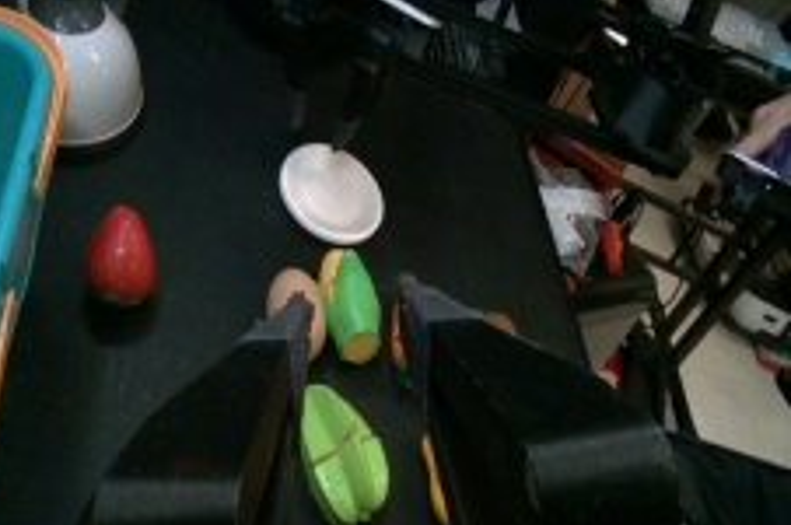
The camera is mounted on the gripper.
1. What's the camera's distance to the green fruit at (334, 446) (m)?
Roughly 0.336 m from the viewpoint.
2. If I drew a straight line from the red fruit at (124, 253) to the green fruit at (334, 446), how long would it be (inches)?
Roughly 6.5 in.
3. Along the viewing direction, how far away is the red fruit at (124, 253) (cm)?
That's 35.8 cm.
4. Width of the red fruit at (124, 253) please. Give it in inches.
1.7 in, roughly.
